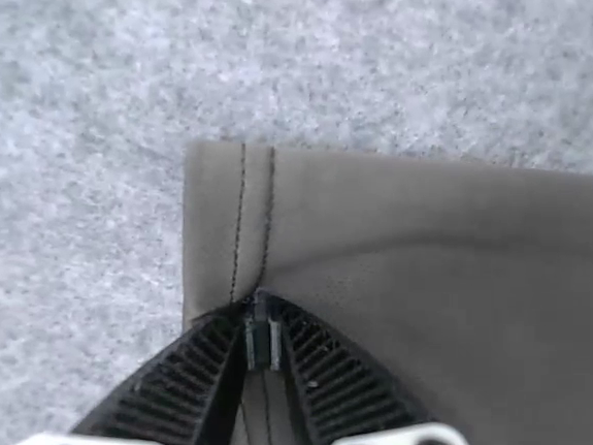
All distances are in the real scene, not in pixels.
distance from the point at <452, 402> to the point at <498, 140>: 6.9 centimetres
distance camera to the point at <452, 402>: 12.6 centimetres
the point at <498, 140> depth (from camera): 12.0 centimetres
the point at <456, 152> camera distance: 12.1 centimetres
